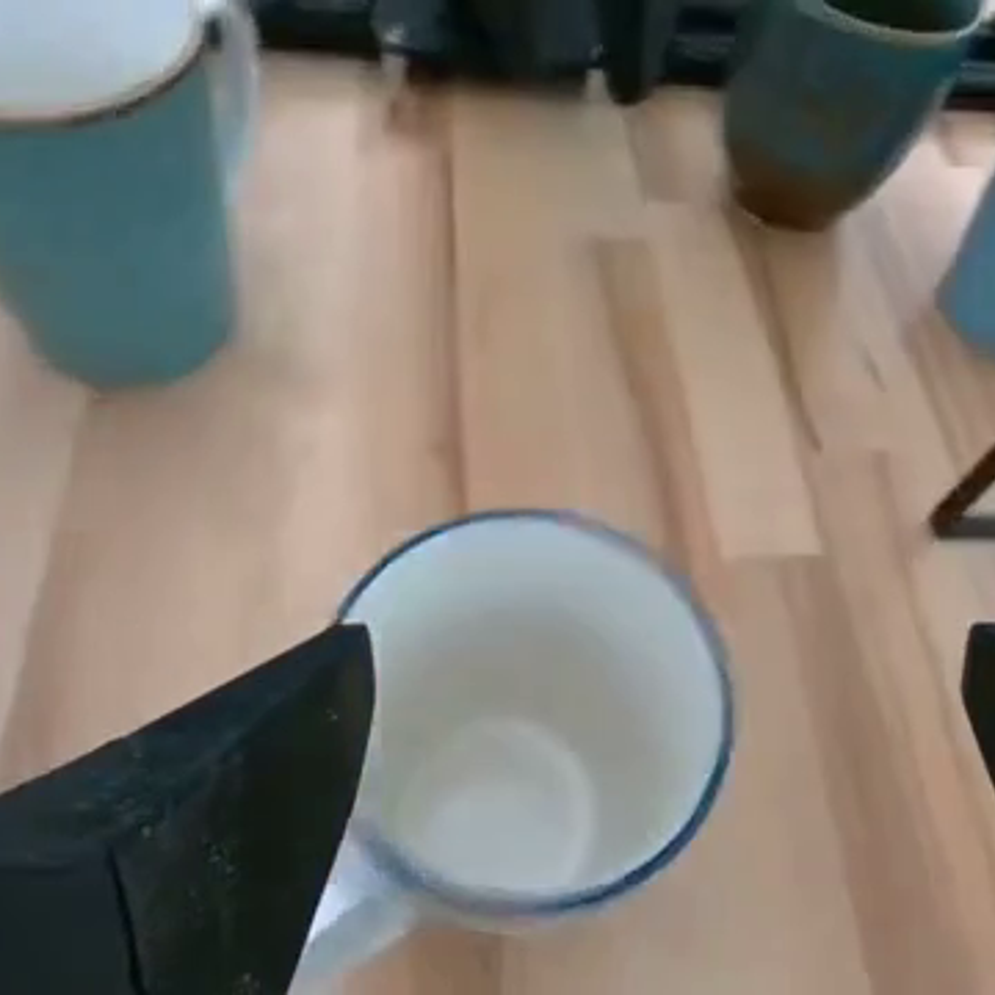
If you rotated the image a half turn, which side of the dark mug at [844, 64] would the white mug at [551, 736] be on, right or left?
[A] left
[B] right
B

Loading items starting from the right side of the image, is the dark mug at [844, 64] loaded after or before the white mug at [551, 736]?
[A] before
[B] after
A

